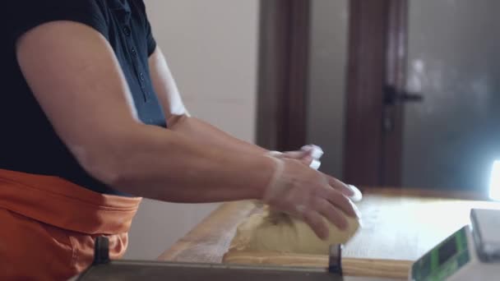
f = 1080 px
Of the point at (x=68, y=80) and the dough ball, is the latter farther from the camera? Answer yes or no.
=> yes
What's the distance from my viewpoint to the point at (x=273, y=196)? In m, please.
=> around 1.55 m
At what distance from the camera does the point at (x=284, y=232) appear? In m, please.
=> around 1.77 m
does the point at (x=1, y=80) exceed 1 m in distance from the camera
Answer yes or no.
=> yes
